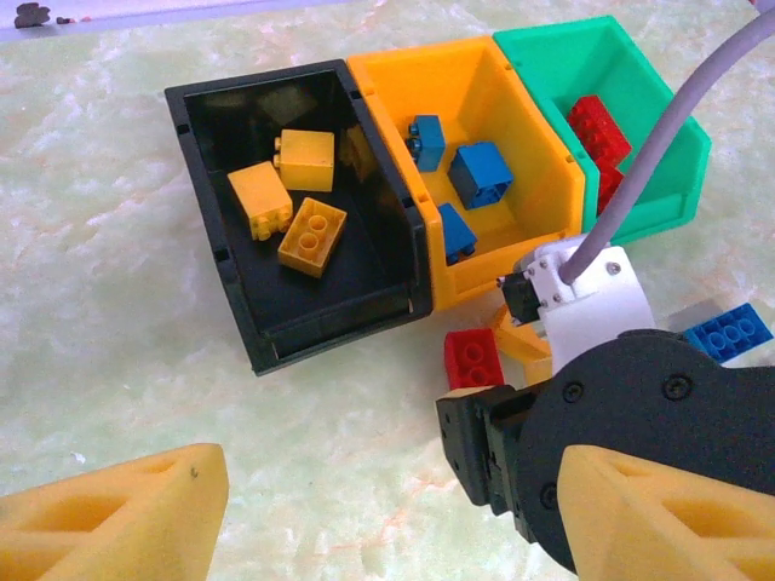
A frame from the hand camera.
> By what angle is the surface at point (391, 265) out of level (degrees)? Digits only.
87
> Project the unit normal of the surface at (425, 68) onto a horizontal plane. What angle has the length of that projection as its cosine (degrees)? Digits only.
4
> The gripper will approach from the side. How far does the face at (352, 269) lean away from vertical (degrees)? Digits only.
89
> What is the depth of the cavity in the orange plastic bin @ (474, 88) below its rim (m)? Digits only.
0.076
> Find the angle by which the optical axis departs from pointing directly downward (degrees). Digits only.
25
